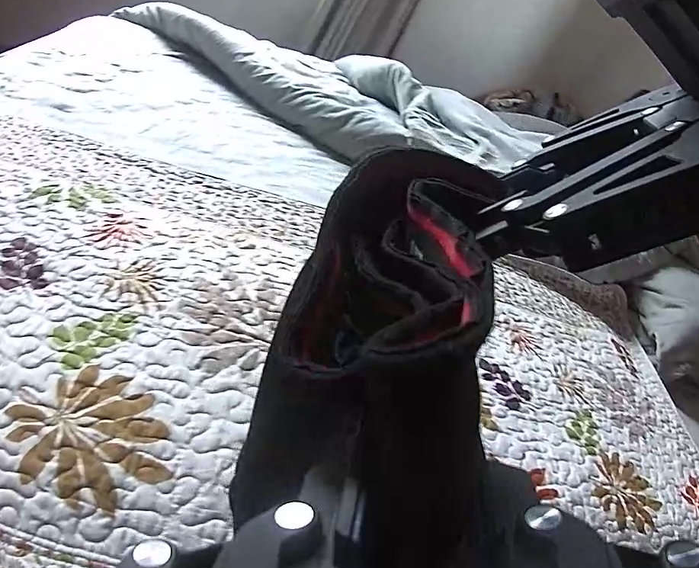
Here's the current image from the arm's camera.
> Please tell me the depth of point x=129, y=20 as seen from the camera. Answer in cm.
131.5
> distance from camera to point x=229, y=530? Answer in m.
0.319
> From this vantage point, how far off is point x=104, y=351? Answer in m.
0.402
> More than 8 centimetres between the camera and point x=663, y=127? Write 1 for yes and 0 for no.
1
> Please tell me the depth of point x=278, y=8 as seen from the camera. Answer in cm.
184.6
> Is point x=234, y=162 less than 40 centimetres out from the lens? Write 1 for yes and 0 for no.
0
